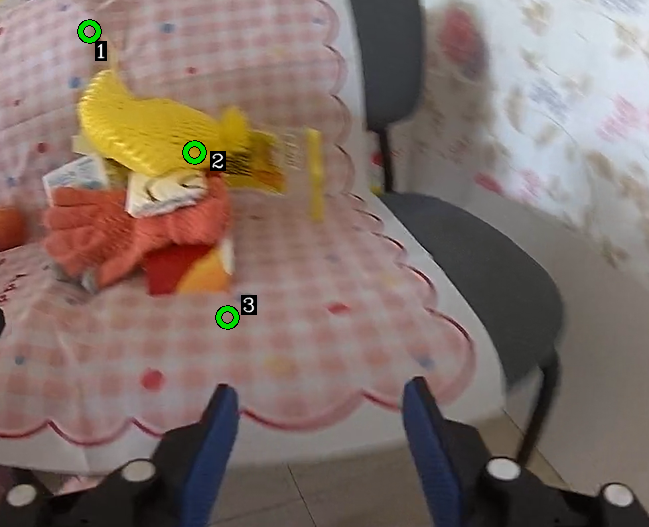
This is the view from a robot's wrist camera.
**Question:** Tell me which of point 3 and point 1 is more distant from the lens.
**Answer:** Probably point 1.

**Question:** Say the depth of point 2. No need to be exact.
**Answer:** Looks like 37cm.

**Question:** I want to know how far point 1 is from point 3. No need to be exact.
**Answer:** It comes to 42cm.

